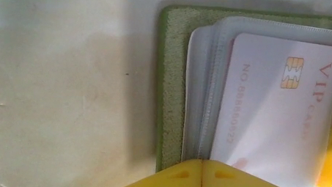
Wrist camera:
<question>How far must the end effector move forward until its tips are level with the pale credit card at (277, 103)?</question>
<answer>About 1.6 cm.</answer>
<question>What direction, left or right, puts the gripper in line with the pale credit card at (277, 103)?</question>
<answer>Right.</answer>
